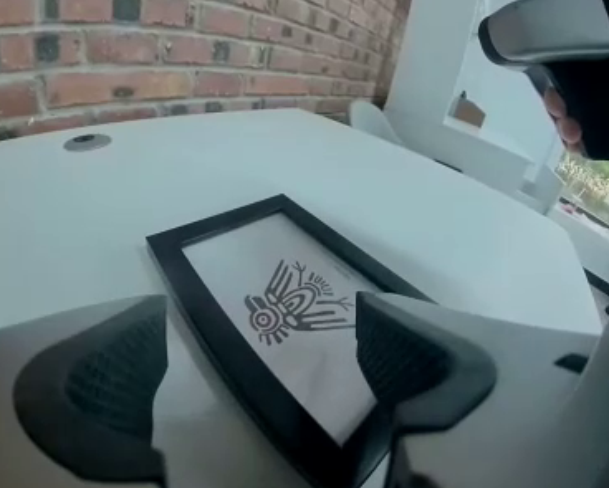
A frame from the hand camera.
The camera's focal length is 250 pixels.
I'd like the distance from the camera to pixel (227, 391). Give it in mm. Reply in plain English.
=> Around 112 mm.
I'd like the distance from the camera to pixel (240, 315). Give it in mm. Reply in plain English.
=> Around 140 mm.
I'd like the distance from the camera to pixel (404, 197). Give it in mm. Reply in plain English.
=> Around 299 mm.
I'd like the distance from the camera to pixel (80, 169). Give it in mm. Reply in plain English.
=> Around 188 mm.
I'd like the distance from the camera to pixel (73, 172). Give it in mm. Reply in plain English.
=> Around 181 mm.
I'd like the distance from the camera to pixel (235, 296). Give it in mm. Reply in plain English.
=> Around 147 mm.
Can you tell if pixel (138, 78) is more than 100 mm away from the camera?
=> Yes
